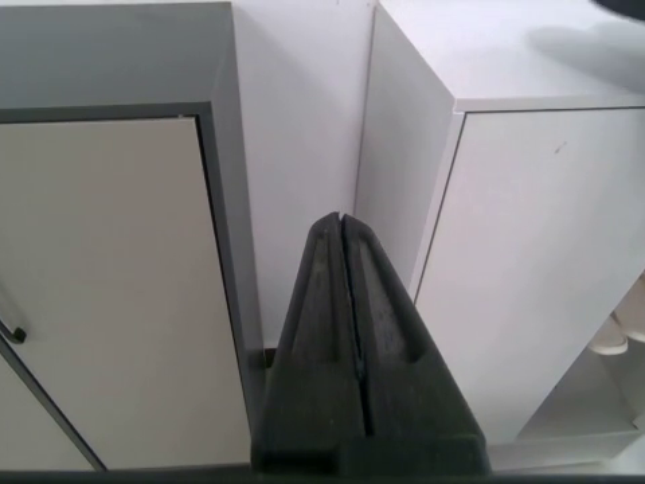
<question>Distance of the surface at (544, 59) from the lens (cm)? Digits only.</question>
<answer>37</answer>
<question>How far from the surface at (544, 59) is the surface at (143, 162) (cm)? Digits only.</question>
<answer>33</answer>
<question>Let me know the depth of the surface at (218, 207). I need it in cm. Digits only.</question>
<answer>35</answer>
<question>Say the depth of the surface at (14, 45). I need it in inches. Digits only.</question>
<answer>14</answer>
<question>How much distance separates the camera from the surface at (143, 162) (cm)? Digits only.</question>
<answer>32</answer>
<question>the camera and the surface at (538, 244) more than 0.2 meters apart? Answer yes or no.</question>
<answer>yes</answer>
